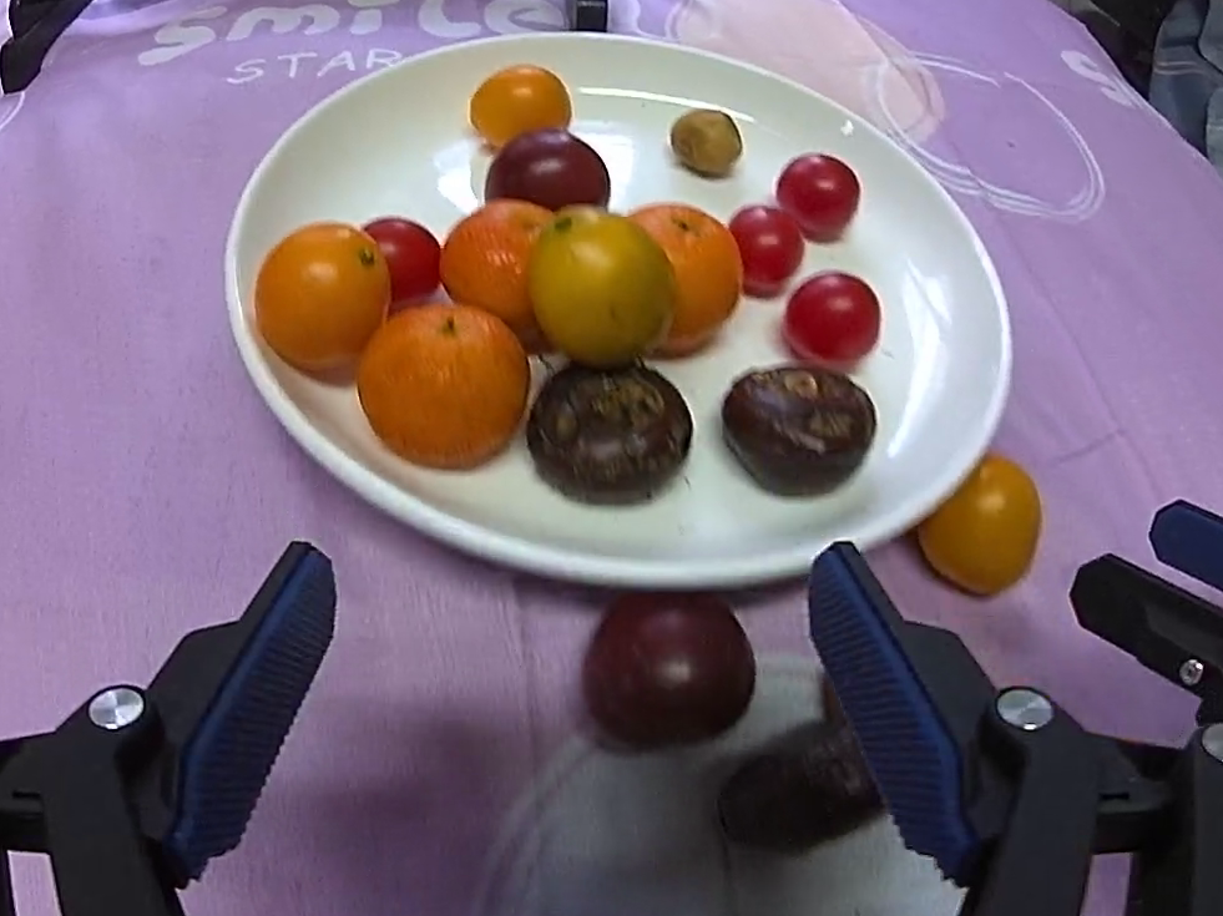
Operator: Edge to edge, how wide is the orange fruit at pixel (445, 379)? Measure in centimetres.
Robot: I'd put it at 4 cm.
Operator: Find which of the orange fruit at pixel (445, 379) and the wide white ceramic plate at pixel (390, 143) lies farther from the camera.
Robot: The wide white ceramic plate, it's more distant.
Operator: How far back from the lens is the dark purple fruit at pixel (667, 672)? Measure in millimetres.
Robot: It's roughly 149 mm from the lens.
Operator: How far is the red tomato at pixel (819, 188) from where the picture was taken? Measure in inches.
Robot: I'd estimate 11 in.
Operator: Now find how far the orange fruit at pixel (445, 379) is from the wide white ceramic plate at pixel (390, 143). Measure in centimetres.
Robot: Best guess: 14 cm.
